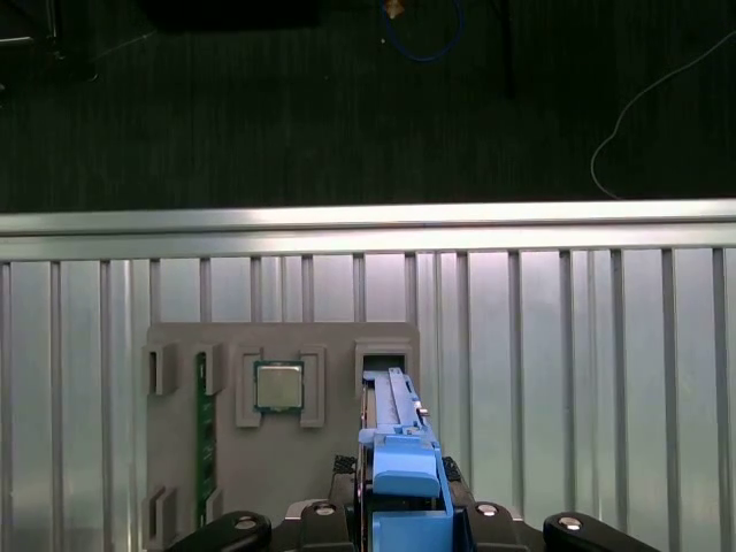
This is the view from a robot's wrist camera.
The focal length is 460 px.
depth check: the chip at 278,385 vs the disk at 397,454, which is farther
the chip
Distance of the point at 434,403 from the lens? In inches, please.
about 13.7 in
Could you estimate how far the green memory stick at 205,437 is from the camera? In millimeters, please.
about 325 mm
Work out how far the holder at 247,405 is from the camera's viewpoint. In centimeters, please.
about 33.2 cm
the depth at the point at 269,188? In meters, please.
about 1.165 m
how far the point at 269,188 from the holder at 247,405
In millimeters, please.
about 911 mm
